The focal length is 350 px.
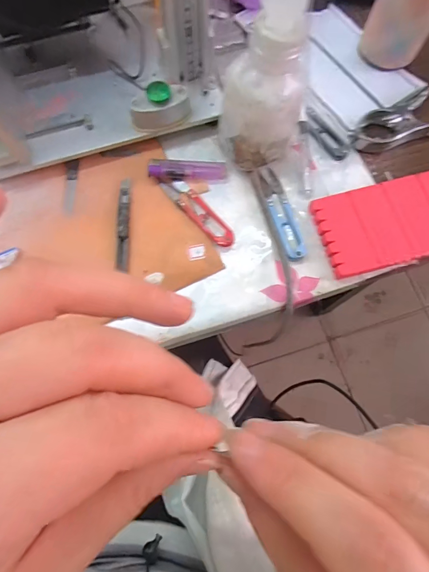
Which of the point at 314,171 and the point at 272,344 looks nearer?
the point at 314,171

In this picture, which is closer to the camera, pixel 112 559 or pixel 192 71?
pixel 112 559

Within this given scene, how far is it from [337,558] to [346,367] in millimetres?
931

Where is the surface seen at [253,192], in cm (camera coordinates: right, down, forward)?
(3.9, -9.4, 35.3)

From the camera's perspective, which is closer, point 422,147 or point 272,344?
point 422,147

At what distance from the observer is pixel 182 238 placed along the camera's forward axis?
0.332m

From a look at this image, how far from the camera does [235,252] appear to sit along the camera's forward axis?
333 millimetres

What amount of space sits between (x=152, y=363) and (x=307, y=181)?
0.302 meters

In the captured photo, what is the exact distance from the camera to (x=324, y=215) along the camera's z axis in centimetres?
33.2

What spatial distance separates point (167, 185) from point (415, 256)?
0.243 m

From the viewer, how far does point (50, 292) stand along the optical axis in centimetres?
9.6

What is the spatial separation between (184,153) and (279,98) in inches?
4.70

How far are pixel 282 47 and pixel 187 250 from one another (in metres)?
0.175

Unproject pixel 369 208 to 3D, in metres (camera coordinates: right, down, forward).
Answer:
(0.146, -0.073, 0.332)

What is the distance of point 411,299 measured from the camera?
1.010 m

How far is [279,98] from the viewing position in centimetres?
28.1

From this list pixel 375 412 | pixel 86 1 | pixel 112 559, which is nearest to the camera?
pixel 112 559

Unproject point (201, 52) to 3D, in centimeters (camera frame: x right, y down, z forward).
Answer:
(-1.2, -22.8, 34.2)

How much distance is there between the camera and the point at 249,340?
965 mm

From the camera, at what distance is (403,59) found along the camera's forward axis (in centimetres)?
38.3

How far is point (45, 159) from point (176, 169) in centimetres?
12.8

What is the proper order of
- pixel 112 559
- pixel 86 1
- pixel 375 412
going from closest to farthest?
pixel 112 559, pixel 86 1, pixel 375 412

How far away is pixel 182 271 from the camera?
1.061 ft
